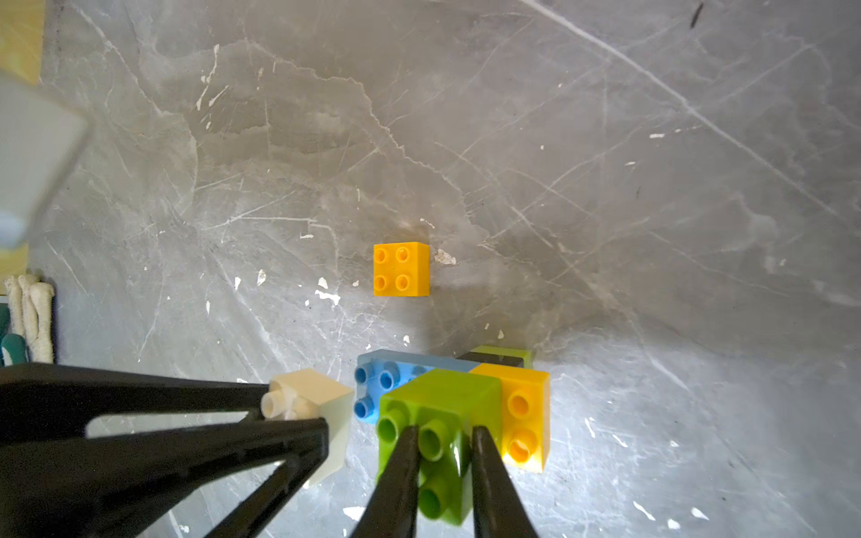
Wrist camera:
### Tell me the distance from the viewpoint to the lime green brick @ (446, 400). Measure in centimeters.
It's roughly 9.2 cm from the lens.

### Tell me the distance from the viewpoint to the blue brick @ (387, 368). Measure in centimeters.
It's roughly 13.5 cm from the lens.

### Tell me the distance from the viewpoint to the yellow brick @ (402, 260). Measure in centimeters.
It's roughly 17.3 cm from the lens.

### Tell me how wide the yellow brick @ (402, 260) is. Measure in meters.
Looks like 0.032 m.

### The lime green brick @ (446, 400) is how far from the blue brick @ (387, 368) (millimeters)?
About 50 mm, straight-line.

